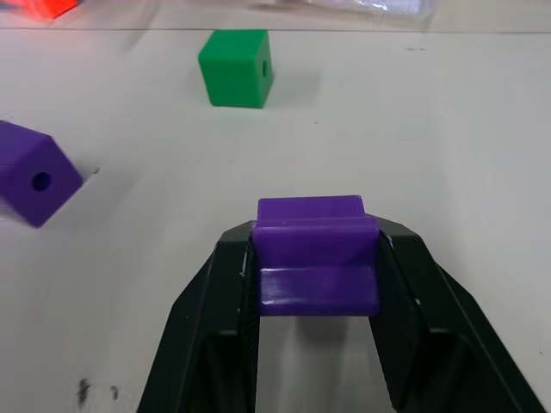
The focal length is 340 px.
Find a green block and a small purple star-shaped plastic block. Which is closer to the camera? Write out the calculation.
Green block: at (234, 58), depth ~ 16.0 cm
Small purple star-shaped plastic block: at (39, 178), depth ~ 13.5 cm
Comparison: 13.5 < 16.0
Answer: small purple star-shaped plastic block
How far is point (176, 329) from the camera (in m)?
0.061
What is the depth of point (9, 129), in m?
0.130
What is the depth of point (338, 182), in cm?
13.6
